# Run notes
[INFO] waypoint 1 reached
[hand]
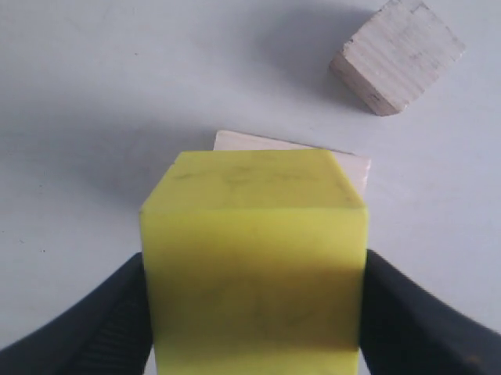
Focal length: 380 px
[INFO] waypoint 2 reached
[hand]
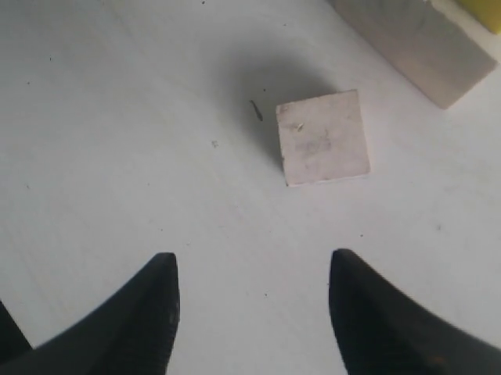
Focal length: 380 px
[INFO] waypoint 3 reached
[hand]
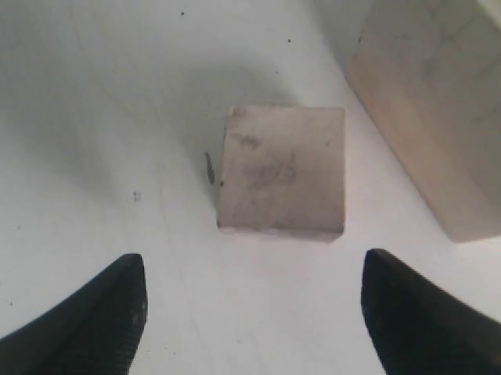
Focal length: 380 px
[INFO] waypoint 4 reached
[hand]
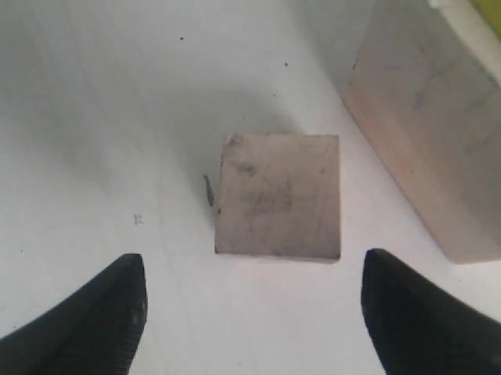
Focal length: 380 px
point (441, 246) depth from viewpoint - 148mm
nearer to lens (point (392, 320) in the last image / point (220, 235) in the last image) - point (392, 320) in the last image
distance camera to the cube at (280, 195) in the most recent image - 121mm
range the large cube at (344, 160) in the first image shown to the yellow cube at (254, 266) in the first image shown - 117mm
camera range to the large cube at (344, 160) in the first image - 197mm
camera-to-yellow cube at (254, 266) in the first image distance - 95mm
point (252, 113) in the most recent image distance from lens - 173mm
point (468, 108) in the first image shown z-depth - 262mm
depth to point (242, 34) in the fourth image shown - 185mm
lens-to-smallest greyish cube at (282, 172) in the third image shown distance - 119mm
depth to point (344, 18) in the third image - 176mm
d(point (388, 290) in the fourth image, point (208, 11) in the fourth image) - 152mm
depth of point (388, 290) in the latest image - 100mm
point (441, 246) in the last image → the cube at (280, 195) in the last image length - 72mm
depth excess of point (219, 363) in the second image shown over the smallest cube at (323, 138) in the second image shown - 48mm
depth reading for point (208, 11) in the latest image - 190mm
